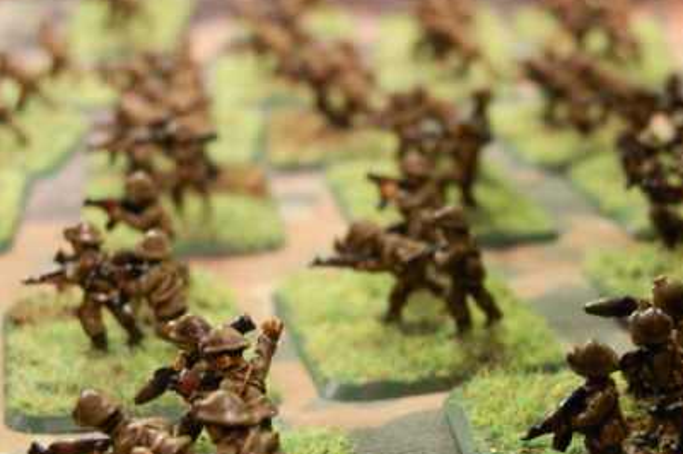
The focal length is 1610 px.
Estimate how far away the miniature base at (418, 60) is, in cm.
38.9
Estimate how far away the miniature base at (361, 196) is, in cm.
27.9
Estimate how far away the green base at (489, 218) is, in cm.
27.9
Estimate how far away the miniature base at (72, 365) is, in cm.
21.3
